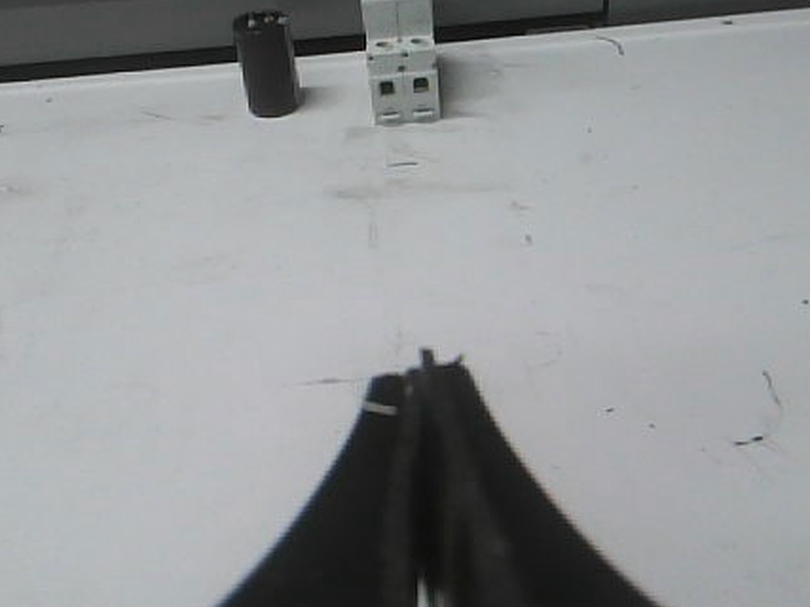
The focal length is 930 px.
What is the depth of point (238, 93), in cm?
53.5
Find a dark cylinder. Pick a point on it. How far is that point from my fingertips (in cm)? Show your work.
Where the fingertips would meet: at (431, 443), depth ≈ 11.7 cm
Dark cylinder: at (266, 65), depth ≈ 49.1 cm
Forward = object depth − fingertip depth = 49.1 − 11.7 = 37.4 cm
Right of the fingertips ≈ -7.7 cm
Down from the fingertips ≈ -9.6 cm
Distance = √(forward² + right² + down²) = √(37.4² + (-7.7)² + (-9.6)²) = 39.4 cm
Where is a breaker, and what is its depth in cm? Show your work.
Position in the image: (403, 44)
Opposite edges: (364, 46), (434, 40)
Size in the image = √((434 − 364)² + (46 − 40)²) = 70 px
Real size ≈ 3.5 cm
Distance = focal length × real size ÷ size in the image = 930 × 3.5 ÷ 70 = 46.5 cm
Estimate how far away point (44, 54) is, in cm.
56.8
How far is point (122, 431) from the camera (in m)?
0.327
